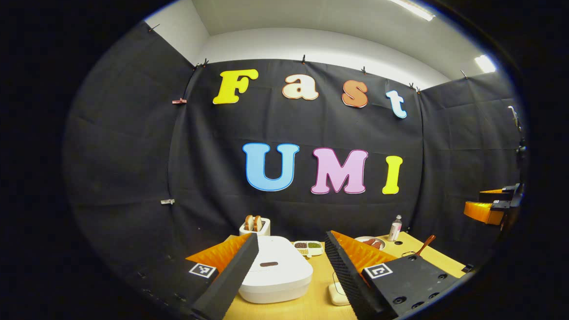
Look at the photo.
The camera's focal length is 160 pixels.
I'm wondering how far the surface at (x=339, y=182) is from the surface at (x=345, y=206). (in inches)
6.9 in

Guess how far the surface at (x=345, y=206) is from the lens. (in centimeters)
83.7 cm

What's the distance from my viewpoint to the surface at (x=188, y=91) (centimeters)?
86.0 cm

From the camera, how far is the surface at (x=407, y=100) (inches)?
32.1 in

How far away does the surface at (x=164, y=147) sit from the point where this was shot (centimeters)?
75.5 cm

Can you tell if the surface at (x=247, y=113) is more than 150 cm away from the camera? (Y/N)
N

